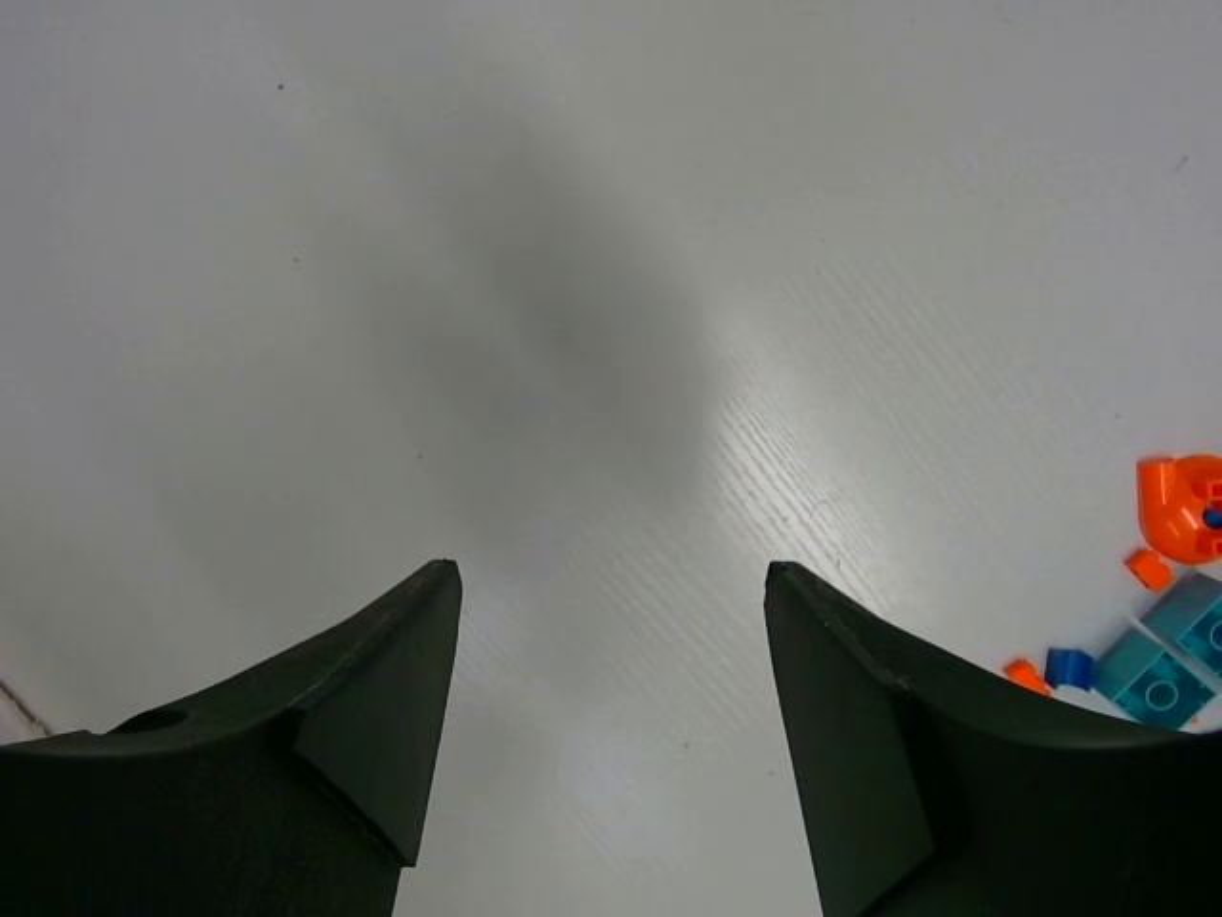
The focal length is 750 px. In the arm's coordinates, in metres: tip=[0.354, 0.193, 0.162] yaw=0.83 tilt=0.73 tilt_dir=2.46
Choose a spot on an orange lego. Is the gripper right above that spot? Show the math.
Orange lego: pixel (1177, 488)
Spot straight below the gripper: (635, 464)
Offset right in the picture ~ 0.228 m
Offset up in the picture ~ -0.009 m
Picture right, in the arm's axes = (cos(yaw), sin(yaw)) = (cos(0.83), sin(0.83)) = (0.675, 0.738)
Picture up, in the arm's axes = (-sin(yaw), cos(yaw)) = (-0.738, 0.675)
Move = offset right * picture right + offset up * picture up = 0.228 * (0.675, 0.738) + (-0.009) * (-0.738, 0.675) = (0.161, 0.162) m
Goal = tip + move = (0.354, 0.193) + (0.161, 0.162) = (0.515, 0.355) m
Length of the move = sqrt(0.161**2 + 0.162**2) = 0.228 m
Lined up (within 0.02 m)? 0.228 >= 0.02, so no
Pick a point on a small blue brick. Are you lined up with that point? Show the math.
Small blue brick: pixel (1142, 679)
Spot straight below the gripper: (635, 464)
Offset right in the picture ~ 0.212 m
Offset up in the picture ~ -0.088 m
Picture right, in the arm's axes = (cos(yaw), sin(yaw)) = (cos(0.83), sin(0.83)) = (0.675, 0.738)
Picture up, in the arm's axes = (-sin(yaw), cos(yaw)) = (-0.738, 0.675)
Move = offset right * picture right + offset up * picture up = 0.212 * (0.675, 0.738) + (-0.088) * (-0.738, 0.675) = (0.208, 0.097) m
Goal = tip + move = (0.354, 0.193) + (0.208, 0.097) = (0.562, 0.290) m
Length of the move = sqrt(0.208**2 + 0.097**2) = 0.230 m
Lined up (within 0.02 m)? 0.230 >= 0.02, so no
